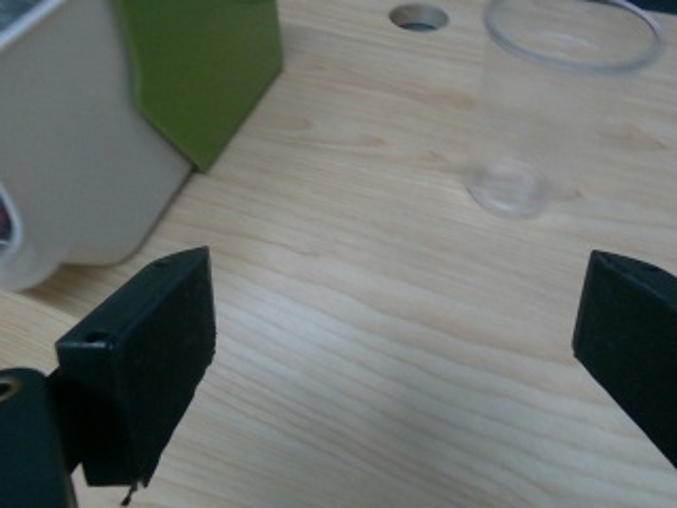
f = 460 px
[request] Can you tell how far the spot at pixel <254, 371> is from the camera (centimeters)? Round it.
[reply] Its depth is about 19 centimeters.
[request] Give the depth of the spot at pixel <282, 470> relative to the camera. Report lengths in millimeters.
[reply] That's 171 millimeters.
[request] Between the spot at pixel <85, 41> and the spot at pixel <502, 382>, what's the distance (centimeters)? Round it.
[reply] About 21 centimeters.
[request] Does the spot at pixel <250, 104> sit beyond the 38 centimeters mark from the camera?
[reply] No.
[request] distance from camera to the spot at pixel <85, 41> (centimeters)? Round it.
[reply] Depth: 17 centimeters.
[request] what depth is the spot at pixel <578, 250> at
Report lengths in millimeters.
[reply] It's about 229 millimeters away.
